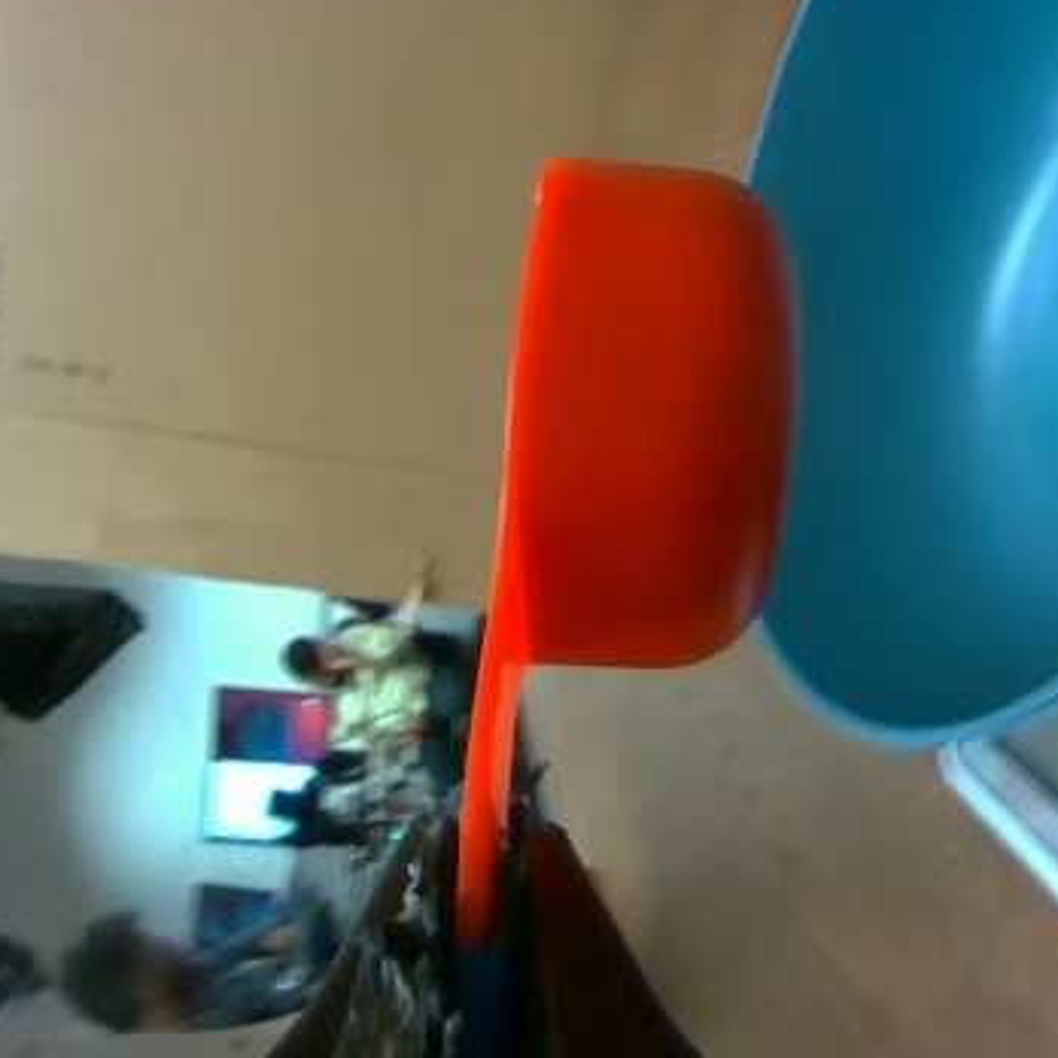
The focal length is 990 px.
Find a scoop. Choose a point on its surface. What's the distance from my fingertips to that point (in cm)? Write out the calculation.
Where the fingertips would meet: at (509, 869), depth ≈ 9.5 cm
Scoop: at (652, 393), depth ≈ 9.4 cm
Ahead = object depth − fingertip depth = 9.4 − 9.5 = -0.1 cm
Right of the fingertips ≈ 1.4 cm
Down from the fingertips ≈ -4.6 cm
Distance = √(ahead² + right² + down²) = √((-0.1)² + 1.4² + (-4.6)²) = 4.8 cm
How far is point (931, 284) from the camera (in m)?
0.237
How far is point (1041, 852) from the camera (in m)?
0.239
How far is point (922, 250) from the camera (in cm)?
23.6
